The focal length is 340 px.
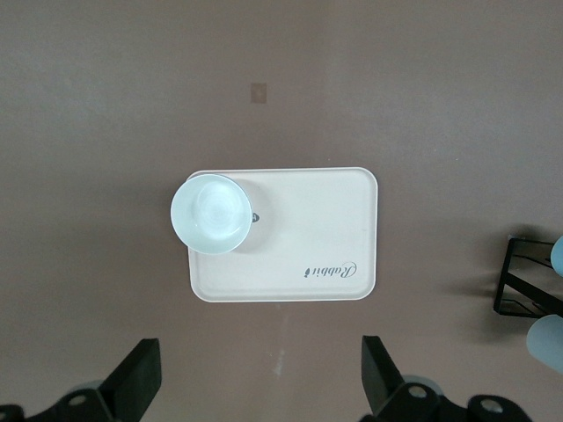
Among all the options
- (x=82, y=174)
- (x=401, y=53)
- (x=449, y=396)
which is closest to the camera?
(x=401, y=53)

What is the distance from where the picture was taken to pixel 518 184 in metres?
0.54

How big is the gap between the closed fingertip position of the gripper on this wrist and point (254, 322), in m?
0.44

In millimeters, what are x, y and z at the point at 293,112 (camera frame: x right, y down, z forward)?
(14, -157, 526)

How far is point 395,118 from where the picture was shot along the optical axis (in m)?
0.52

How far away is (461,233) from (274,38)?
426 mm

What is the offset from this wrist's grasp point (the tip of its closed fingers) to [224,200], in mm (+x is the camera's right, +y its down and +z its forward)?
(-82, -84, 366)

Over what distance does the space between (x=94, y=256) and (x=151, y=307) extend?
0.424 ft

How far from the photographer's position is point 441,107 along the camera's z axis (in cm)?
52.0

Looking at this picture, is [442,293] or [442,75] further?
[442,293]

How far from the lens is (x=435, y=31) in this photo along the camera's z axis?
0.50 metres

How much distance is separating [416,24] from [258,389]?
65.3 centimetres

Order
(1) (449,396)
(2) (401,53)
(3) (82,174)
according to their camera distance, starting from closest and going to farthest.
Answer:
1. (2) (401,53)
2. (3) (82,174)
3. (1) (449,396)

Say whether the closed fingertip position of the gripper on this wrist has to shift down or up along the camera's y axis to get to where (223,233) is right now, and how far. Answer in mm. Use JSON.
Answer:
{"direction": "up", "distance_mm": 33}

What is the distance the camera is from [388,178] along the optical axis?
541 millimetres

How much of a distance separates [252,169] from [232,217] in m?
0.08

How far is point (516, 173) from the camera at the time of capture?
0.54 metres

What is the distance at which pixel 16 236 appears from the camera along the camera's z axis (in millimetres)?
569

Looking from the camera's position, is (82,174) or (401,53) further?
(82,174)

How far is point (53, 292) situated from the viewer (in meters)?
0.59

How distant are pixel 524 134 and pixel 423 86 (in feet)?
0.58

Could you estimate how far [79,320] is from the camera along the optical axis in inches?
23.42

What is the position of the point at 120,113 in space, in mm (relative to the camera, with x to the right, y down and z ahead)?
(-256, -158, 531)

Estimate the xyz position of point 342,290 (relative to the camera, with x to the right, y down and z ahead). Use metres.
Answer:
(0.098, 0.128, 0.574)

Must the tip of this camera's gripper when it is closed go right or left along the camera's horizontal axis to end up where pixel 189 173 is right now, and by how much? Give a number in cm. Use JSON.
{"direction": "left", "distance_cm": 14.1}

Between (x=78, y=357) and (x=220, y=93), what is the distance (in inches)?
20.72
